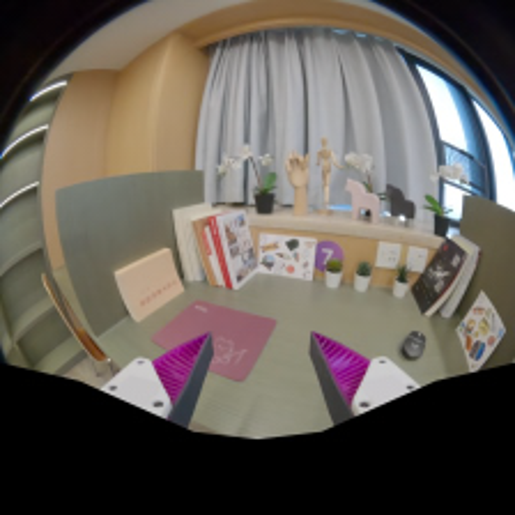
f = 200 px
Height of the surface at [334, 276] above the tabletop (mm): 46
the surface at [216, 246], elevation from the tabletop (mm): 146
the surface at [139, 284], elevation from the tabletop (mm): 93
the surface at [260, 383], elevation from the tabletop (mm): 0
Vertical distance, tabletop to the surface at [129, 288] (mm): 97
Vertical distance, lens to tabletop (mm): 340
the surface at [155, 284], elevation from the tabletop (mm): 69
